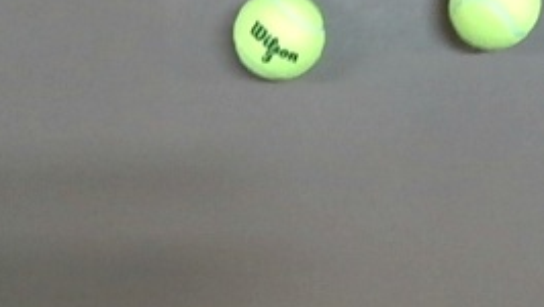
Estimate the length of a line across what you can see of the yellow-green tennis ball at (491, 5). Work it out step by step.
Actual size ≈ 6.7 cm
Opposite edges: (448, 5), (540, 5)
Size in pixels = 540 − 448 = 92 px
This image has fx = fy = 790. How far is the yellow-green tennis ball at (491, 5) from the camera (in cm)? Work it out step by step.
Distance = focal length × actual size / size in pixels = 790 × 6.7 / 92 = 57.5 cm
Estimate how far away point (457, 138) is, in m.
0.637
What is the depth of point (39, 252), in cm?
62.2
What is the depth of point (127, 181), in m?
0.624
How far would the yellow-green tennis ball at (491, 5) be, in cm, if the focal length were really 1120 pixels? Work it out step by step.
Distance = focal length × actual size / size in pixels = 1120 × 6.7 / 92 = 81.6 cm
